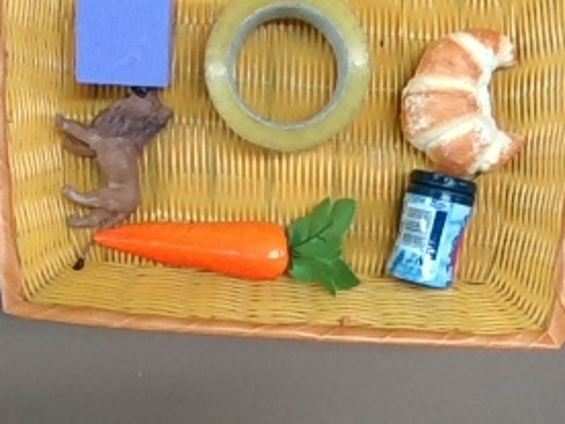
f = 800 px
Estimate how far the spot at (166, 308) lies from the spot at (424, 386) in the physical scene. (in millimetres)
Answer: 212 mm
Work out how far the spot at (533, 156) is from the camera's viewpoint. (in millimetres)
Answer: 575 mm
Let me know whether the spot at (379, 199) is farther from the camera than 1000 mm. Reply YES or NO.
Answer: NO
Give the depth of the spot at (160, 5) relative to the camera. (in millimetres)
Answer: 520 mm
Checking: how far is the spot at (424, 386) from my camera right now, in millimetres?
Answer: 609 mm
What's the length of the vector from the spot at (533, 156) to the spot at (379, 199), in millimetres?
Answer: 113 mm
